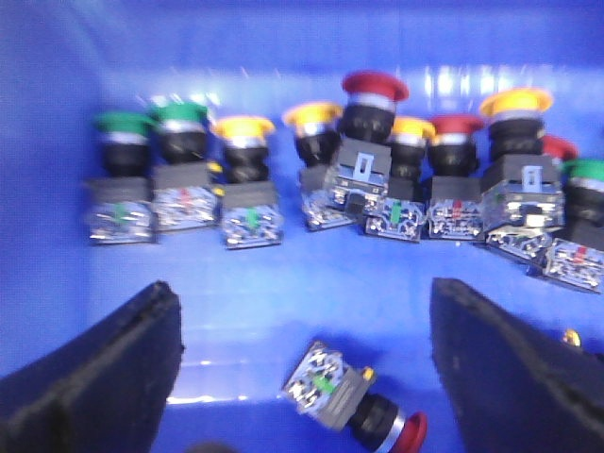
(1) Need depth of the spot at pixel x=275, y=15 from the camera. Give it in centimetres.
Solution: ~30.6cm
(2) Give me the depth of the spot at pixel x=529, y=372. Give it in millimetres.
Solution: ~73mm
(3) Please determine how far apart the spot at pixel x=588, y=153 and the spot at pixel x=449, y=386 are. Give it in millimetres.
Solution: ~272mm
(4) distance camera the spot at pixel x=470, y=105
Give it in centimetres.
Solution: ~31.4cm
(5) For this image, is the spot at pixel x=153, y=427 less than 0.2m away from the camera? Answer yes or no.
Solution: Yes
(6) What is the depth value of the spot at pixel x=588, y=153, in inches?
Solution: ~12.2in
